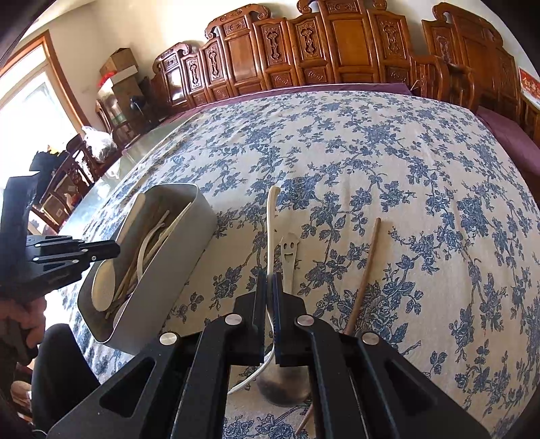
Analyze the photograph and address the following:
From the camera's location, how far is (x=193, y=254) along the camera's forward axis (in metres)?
0.218

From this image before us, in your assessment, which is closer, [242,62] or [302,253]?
[302,253]

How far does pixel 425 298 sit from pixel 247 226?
0.655 ft

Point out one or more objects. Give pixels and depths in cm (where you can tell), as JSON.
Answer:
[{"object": "white plastic fork", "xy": [271, 223]}, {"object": "brown chopstick", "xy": [365, 270], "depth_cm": 16.5}]

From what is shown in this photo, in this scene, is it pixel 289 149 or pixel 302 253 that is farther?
pixel 289 149

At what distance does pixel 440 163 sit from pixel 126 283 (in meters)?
0.469

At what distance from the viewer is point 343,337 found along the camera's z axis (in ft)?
0.236

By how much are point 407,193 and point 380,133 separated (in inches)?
6.09

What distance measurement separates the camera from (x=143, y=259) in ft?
0.721

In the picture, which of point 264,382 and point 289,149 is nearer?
point 264,382

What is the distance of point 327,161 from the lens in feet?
0.908

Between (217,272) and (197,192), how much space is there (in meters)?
0.087

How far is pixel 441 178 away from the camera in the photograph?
199 millimetres

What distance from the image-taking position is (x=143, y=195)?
25.9cm

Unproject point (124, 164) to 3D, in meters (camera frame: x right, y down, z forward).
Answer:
(-0.550, -0.240, 0.629)

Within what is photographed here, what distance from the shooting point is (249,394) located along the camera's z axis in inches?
4.88

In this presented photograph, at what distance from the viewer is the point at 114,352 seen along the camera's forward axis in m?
0.168

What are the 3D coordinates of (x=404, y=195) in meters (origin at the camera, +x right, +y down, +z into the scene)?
(0.157, -0.037, 0.202)
